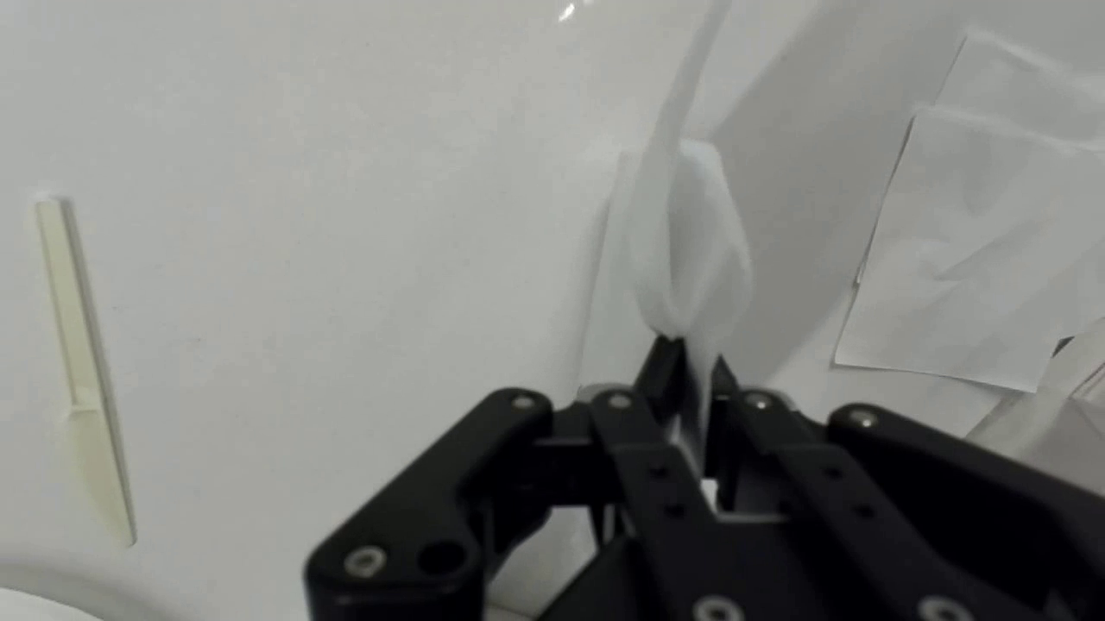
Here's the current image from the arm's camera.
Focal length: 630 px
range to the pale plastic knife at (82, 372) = 24.8 cm.
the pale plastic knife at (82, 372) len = 14.6 cm.
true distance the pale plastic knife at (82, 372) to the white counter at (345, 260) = 11.0 cm.
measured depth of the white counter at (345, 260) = 25.5 cm.
